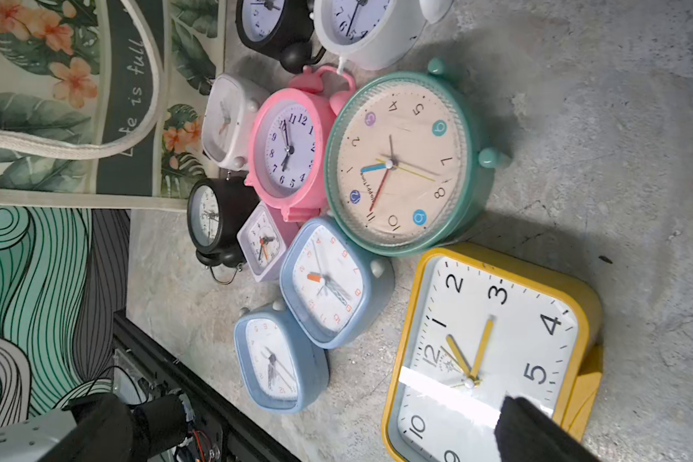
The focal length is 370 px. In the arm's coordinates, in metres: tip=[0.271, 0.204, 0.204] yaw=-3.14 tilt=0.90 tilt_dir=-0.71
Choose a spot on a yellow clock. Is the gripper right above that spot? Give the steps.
Yellow clock: at (502, 327)
Spot straight below the gripper: (515, 314)
Offset right in the picture ≈ -0.008 m
Offset up in the picture ≈ -0.008 m
Picture right, in the arm's axes = (cos(yaw), sin(yaw)) = (cos(-3.14), sin(-3.14)) = (-1.000, -0.002)
Picture up, in the arm's axes = (-sin(yaw), cos(yaw)) = (0.002, -1.000)
Move = offset right * picture right + offset up * picture up = -0.008 * (-1.000, -0.002) + (-0.008) * (0.002, -1.000) = (0.008, 0.008) m
Target = tip + move = (0.271, 0.204) + (0.008, 0.008) = (0.279, 0.212) m
Distance to move = sqrt(0.008^2 + 0.008^2) = 0.011 m
Lined up (within 0.02 m)? 0.011 < 0.02, so yes
